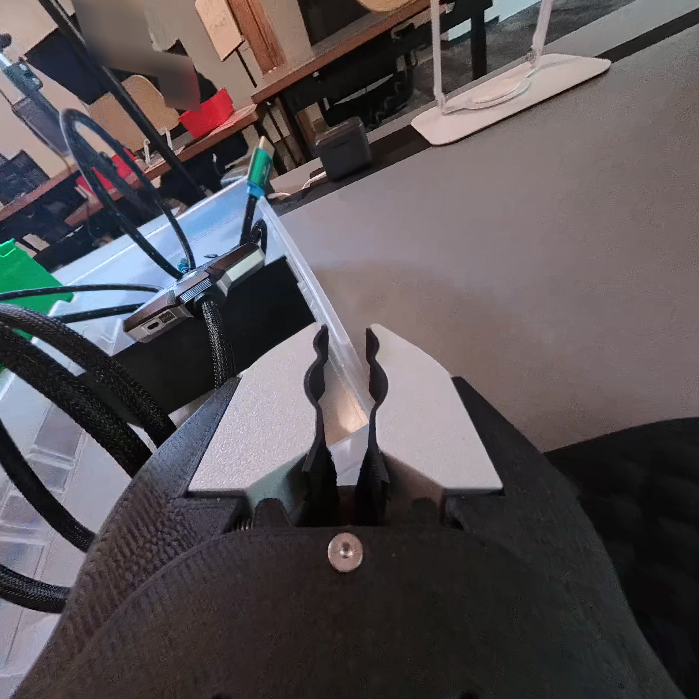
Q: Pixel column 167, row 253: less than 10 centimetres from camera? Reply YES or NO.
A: NO
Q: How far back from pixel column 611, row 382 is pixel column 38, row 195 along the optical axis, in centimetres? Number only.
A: 142.5
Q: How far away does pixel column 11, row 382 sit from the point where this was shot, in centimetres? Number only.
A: 19.6
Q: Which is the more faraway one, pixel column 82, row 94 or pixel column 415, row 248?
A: pixel column 82, row 94
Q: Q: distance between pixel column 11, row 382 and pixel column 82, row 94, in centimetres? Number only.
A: 183.6
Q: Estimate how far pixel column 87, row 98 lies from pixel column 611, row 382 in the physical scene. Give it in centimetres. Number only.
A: 207.6
